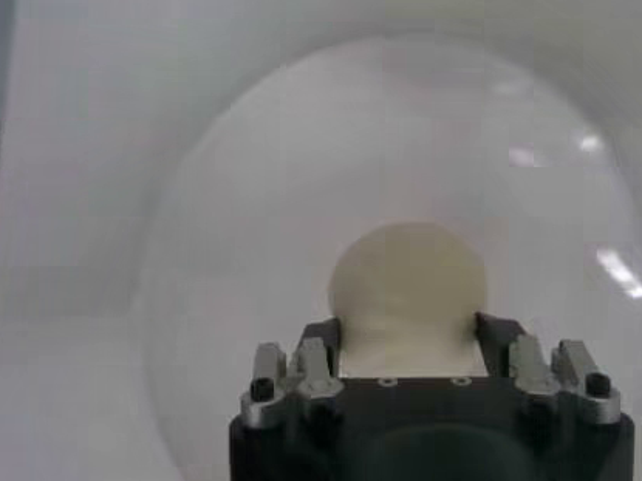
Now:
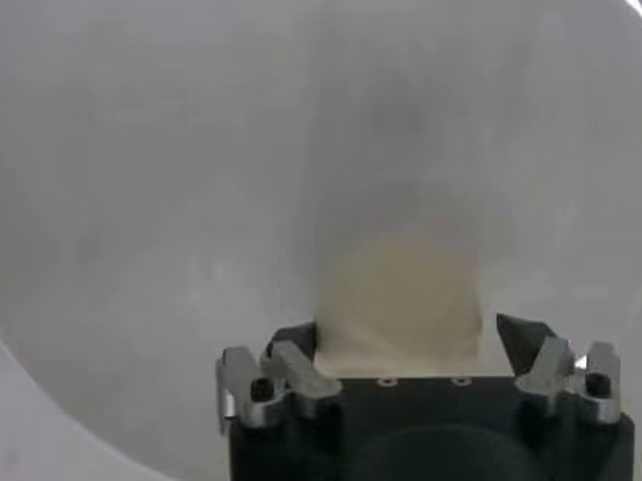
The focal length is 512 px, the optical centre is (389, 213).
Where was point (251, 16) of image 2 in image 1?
[341, 211]
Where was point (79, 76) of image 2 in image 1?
[225, 248]
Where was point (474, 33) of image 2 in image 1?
[494, 227]
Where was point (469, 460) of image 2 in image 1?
on the gripper
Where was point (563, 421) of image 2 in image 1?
on the gripper
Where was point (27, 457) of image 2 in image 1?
out of view
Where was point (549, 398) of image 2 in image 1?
on the gripper
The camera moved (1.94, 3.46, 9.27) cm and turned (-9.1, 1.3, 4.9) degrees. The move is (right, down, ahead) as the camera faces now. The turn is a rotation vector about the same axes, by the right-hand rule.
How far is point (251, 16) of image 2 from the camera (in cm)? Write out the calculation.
Same point in image 1: (341, 211)
Lens distortion: small
With the camera's turn undone = (341, 211) rotated by (9.1, -1.3, -4.9) degrees = (325, 134)
Disparity in y = 134 - 16 = 118 px
Pixels from centre = 134 - 213 = -79 px
Depth = (focal length × move down - pixels from centre × move ahead) / disparity = (512 × 3.46 - (-79) × 9.27) / 118 = (1771.52 - (-732.33)) / 118 = 2503.85 / 118 = 21.2 cm
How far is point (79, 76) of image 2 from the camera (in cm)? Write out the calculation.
Same point in image 1: (225, 248)
Lens distortion: small
With the camera's turn undone = (225, 248) rotated by (9.1, -1.3, -4.9) degrees = (212, 181)
Disparity in x = 212 - 79 = 133 px
Pixels from centre = 212 - 389 = -177 px
Depth = (focal length × move right - pixels from centre × move ahead) / disparity = (512 × 1.94 - (-177) × 9.27) / 133 = (993.28 - (-1640.79)) / 133 = 2634.07 / 133 = 19.8 cm
